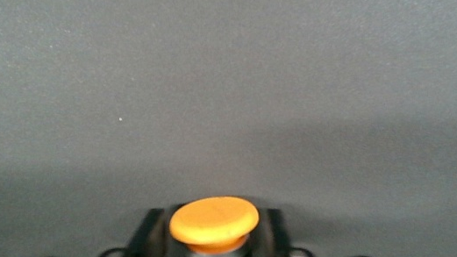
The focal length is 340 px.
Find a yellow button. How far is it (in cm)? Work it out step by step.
Pixel: (213, 224)
Endpoints: (169, 224), (256, 224)
Size in the image = 256 − 169 = 87 px
Actual size ≈ 3.6 cm
Distance = focal length × actual size / size in the image = 340 × 3.6 / 87 = 14.1 cm
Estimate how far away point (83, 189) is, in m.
0.165
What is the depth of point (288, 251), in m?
0.120
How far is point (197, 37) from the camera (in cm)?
16.3
